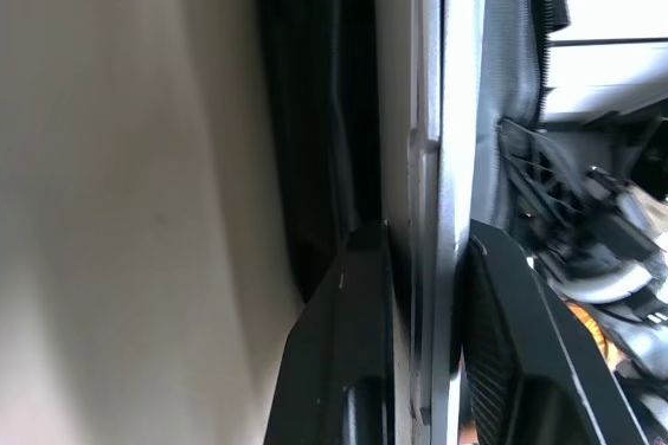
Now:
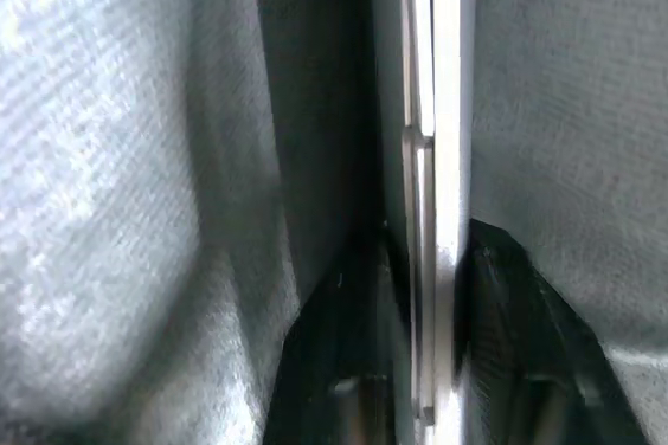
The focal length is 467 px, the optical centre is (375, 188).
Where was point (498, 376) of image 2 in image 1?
on the gripper
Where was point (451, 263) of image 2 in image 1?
moved
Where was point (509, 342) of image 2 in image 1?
on the gripper
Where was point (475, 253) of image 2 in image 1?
on the gripper
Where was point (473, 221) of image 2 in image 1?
on the gripper
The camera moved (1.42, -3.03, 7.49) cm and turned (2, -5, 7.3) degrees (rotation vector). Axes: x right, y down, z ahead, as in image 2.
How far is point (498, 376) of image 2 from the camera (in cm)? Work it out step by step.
Same point in image 1: it moves with the camera, so can't triangulate
Depth by eye ≈ 6.7 cm
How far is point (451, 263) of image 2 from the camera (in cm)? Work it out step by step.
Same point in image 1: it moved, so can't triangulate
Depth by eye ≈ 7.7 cm
